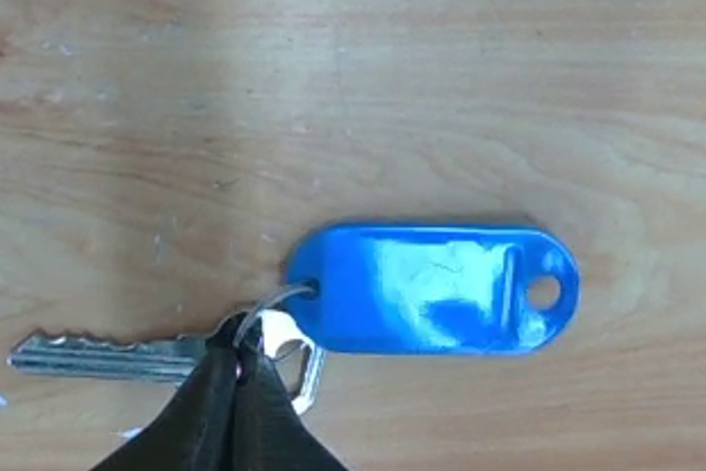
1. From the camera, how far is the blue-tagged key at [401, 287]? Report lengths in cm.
14.7 centimetres
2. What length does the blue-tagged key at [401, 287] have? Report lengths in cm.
4.6 centimetres
